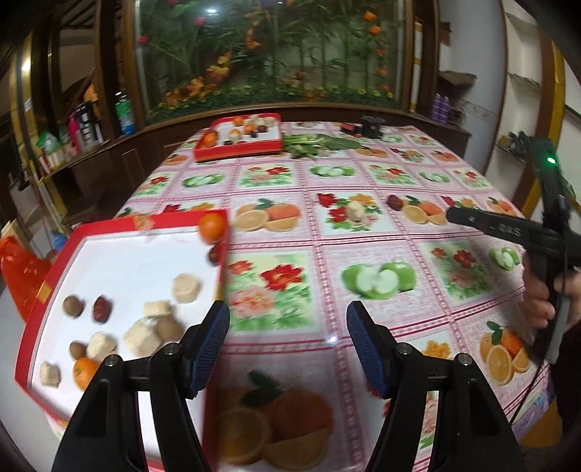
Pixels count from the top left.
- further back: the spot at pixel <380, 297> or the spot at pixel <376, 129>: the spot at pixel <376, 129>
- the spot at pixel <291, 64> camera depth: 104.4 centimetres
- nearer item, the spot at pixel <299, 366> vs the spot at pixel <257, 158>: the spot at pixel <299, 366>
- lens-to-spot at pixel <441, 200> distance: 33.2 centimetres
